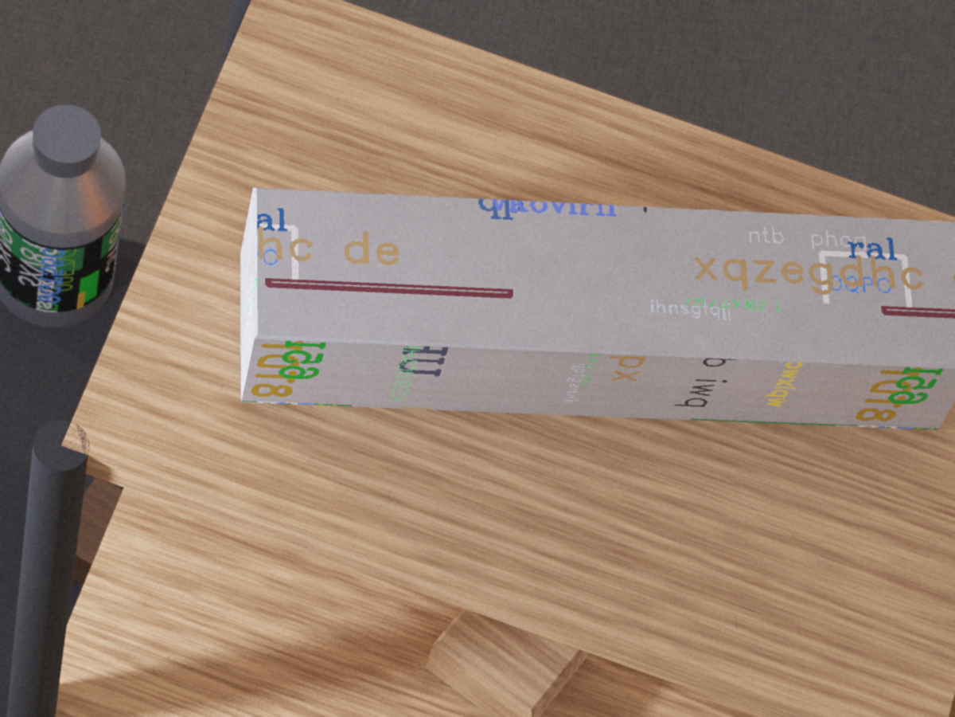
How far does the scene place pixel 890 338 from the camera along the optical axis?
0.987 m

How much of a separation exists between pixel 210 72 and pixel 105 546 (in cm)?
153.8

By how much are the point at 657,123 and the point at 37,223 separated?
1.910 ft

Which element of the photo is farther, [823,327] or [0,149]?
[0,149]

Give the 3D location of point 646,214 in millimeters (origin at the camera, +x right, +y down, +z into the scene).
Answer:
(47, -40, 994)

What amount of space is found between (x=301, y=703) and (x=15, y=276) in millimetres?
517

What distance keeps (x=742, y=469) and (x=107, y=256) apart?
67.1 cm

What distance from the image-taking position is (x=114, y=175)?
159.1 cm

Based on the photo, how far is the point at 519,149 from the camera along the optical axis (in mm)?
1044

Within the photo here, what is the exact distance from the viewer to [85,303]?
1.649 metres

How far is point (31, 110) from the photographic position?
8.684ft

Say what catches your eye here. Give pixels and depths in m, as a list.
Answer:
- bottle [60, 219]: 1.580 m
- box [596, 310]: 0.977 m

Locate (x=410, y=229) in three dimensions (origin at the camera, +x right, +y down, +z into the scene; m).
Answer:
(-0.019, -0.036, 0.980)

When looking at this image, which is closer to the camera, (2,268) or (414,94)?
(414,94)

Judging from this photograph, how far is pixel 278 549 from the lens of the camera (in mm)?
1185

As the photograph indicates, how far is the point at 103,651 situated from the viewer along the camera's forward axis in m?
1.158

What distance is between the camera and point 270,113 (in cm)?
103.7
